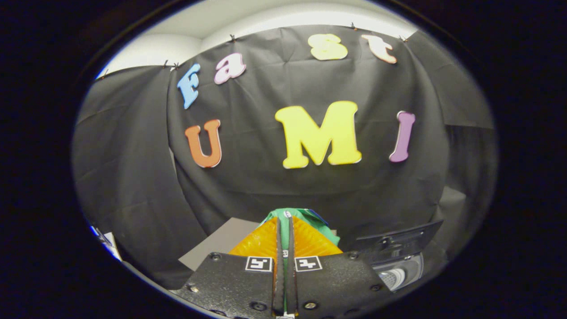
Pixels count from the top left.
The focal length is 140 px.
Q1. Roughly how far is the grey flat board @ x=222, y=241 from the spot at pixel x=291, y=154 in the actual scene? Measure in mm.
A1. 479 millimetres

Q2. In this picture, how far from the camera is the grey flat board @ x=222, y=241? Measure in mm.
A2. 332 millimetres

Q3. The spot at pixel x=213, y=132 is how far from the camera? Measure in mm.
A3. 688 millimetres

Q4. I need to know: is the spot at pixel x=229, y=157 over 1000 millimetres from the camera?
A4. No

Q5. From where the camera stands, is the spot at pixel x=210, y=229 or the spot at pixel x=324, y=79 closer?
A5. The spot at pixel x=324, y=79

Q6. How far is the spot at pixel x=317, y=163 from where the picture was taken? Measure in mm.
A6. 620 millimetres

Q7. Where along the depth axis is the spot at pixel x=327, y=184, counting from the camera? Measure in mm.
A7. 648 millimetres

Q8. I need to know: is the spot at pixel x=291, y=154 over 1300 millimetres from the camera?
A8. No

